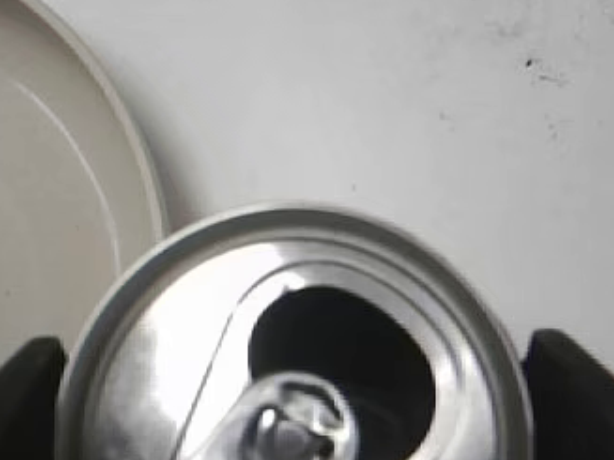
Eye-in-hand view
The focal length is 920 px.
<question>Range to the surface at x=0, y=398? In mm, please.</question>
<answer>101 millimeters.</answer>
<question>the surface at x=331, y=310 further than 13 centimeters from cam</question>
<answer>No.</answer>
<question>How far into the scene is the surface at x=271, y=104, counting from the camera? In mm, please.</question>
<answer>244 millimeters.</answer>
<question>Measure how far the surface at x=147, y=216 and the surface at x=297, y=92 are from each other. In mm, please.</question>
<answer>54 millimeters.</answer>
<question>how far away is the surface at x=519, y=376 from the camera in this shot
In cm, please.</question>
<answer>10.1 centimeters.</answer>
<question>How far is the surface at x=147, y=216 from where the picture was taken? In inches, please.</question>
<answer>8.6 inches.</answer>
